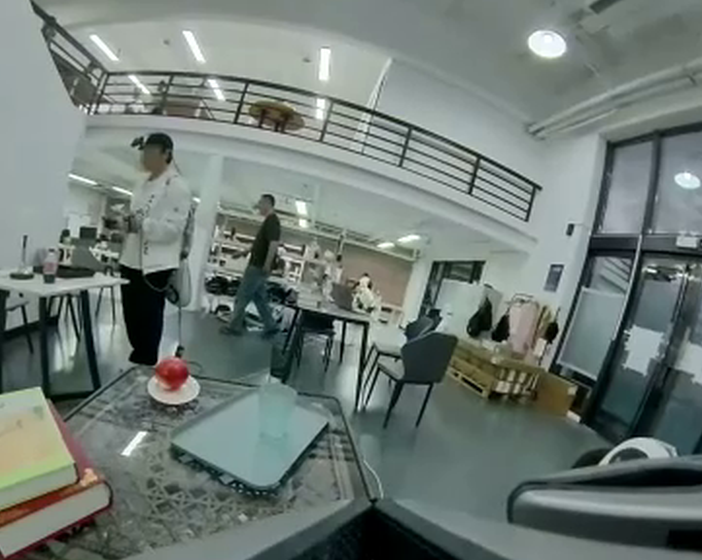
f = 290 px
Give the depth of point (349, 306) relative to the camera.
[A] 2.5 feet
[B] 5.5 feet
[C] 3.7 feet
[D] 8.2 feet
D
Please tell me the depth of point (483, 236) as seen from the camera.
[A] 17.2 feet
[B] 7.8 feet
A
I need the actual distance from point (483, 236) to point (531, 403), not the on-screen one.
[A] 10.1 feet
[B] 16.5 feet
A
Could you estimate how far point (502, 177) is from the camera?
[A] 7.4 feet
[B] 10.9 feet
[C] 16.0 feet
C
